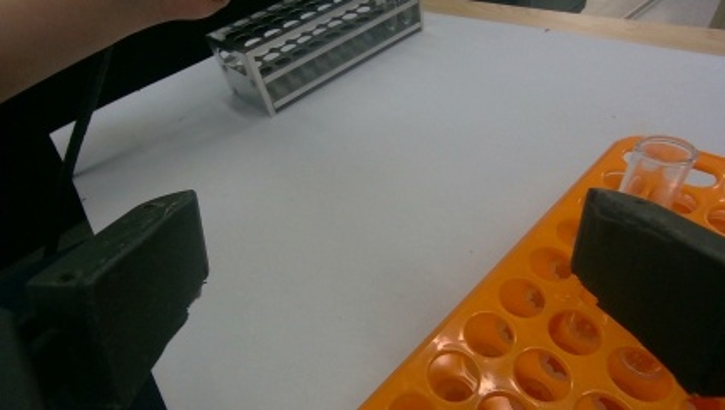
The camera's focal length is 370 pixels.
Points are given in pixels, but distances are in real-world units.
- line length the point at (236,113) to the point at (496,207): 12 in.
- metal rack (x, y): (315,45)
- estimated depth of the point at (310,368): 8 in.
